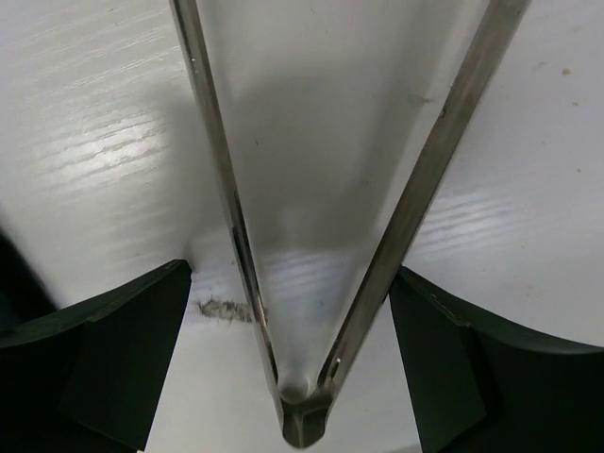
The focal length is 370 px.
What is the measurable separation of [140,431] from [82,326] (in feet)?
0.155

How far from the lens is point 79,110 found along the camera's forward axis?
0.413 feet

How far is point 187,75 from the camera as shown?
0.124 metres

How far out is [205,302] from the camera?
162 millimetres

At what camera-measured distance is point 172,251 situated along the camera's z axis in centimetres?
15.1

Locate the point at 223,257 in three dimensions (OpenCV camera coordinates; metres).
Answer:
(-0.033, 0.011, 0.153)

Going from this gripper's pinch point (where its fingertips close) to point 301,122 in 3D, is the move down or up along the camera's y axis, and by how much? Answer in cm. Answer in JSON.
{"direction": "up", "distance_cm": 5.5}

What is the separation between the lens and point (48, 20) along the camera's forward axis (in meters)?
0.114

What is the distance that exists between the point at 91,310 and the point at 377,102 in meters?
0.111

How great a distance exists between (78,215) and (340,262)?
0.345 ft

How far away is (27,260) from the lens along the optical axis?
0.483 ft

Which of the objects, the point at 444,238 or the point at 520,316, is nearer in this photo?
the point at 444,238

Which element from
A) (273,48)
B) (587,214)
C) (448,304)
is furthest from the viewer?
(587,214)

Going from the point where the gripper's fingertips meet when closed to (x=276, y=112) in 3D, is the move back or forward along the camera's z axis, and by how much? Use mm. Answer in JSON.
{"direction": "back", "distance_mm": 19}

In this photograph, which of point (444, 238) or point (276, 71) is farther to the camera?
point (444, 238)

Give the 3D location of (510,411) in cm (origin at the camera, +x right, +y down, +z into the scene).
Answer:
(3.6, 3.2, 6.4)

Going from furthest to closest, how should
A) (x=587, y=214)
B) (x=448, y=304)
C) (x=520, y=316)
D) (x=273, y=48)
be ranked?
(x=520, y=316)
(x=587, y=214)
(x=273, y=48)
(x=448, y=304)

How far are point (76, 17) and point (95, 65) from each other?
0.046 feet

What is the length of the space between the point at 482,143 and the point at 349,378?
0.126 metres

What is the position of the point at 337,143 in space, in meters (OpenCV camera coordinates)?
(0.013, -0.032, 0.137)

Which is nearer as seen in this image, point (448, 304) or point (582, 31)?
point (448, 304)

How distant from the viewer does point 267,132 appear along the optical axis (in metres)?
0.133

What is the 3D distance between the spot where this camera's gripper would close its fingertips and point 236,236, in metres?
0.025

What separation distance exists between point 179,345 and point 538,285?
0.552ft

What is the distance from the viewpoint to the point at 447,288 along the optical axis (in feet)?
0.548

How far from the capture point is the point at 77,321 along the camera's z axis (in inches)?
3.40

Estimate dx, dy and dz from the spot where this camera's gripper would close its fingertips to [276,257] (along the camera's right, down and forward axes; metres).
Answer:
(-0.005, -0.005, 0.005)
